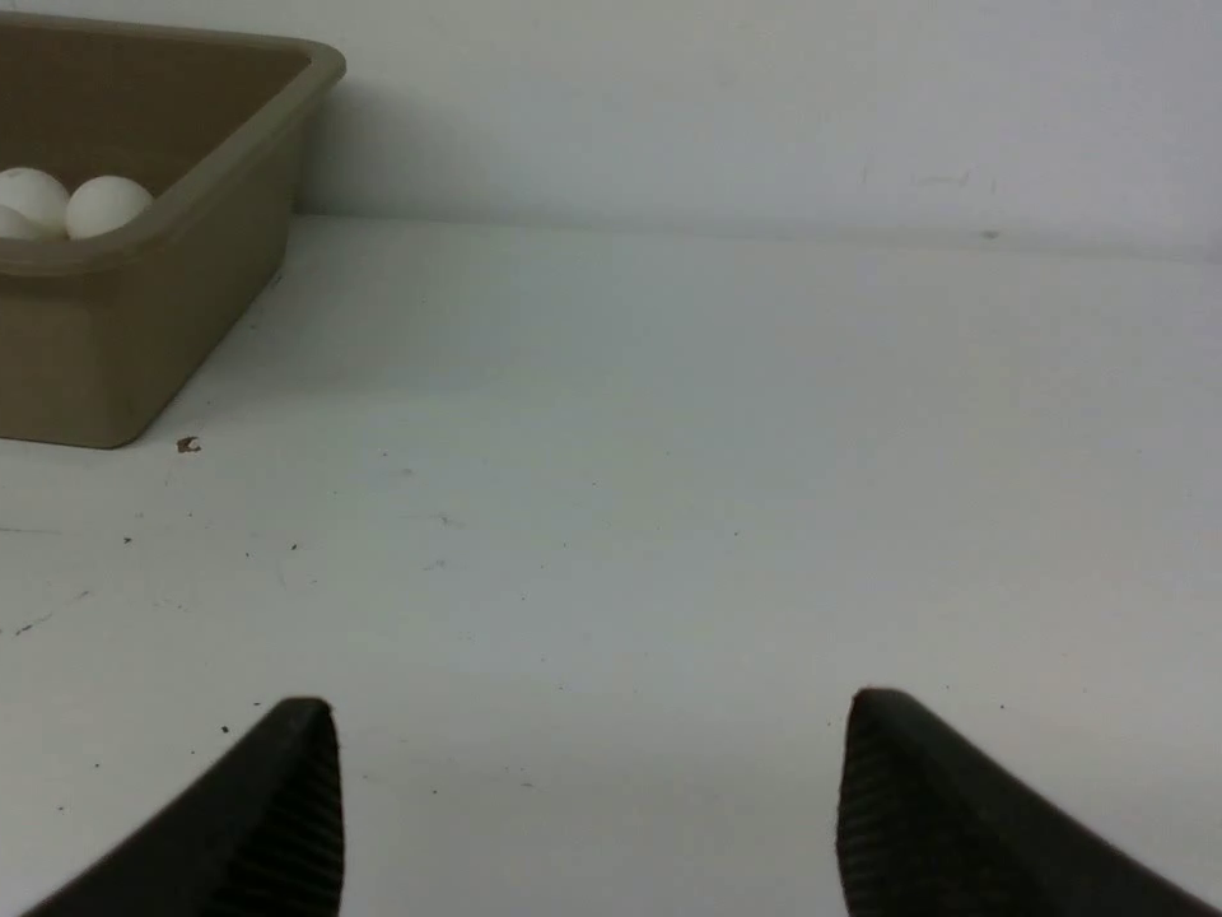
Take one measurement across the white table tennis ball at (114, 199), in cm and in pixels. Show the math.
Actual span ≈ 3.6 cm
Edge pixels: (65, 216), (145, 190)
Apparent span = √((145 - 65)² + (216 - 190)²) = 84 px
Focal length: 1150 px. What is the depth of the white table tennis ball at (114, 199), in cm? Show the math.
Distance from the camera = focal length × actual span / apparent span = 1150 × 3.6 / 84 = 49.3 cm
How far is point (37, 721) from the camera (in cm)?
31.4
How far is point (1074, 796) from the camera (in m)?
0.304
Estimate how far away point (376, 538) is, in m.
0.381
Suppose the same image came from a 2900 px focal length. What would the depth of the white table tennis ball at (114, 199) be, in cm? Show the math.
Distance from the camera = focal length × actual span / apparent span = 2900 × 3.6 / 84 = 124.3 cm
